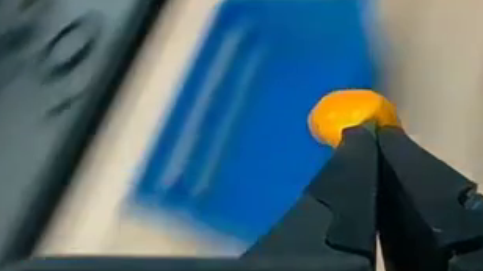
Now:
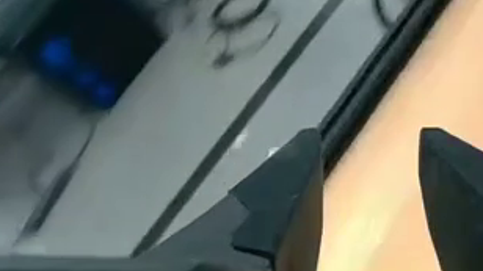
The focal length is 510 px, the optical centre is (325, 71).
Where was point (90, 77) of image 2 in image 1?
out of view
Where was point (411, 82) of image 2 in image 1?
[105, 146]
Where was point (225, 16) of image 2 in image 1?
[54, 59]
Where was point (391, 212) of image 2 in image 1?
out of view
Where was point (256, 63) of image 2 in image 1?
hidden
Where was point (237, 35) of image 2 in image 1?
[68, 79]
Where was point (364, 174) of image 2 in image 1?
[66, 247]
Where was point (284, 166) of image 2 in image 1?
on the gripper
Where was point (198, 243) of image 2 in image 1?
on the gripper
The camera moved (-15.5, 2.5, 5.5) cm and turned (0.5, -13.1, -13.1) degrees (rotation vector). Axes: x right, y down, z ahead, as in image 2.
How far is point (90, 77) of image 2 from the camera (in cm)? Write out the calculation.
Match in image 1: out of view, so can't triangulate
Estimated depth ≈ 213.5 cm
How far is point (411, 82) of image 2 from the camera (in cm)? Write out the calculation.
Match in image 1: (105, 146)
Lens distortion: small
Without the rotation = (105, 146) rotated by (-0.5, 13.1, 13.1) degrees = (221, 110)
Disparity in x = 221 - 411 = -190 px
Pixels from centre = 221 - 325 = -104 px
Depth = (focal length * move right - pixels from centre * move ahead) / disparity = (510 * (-15.5) - (-104) * 5.5) / (-190) = (-7905 - (-572)) / (-190) = -7333 / (-190) = 38.6 cm
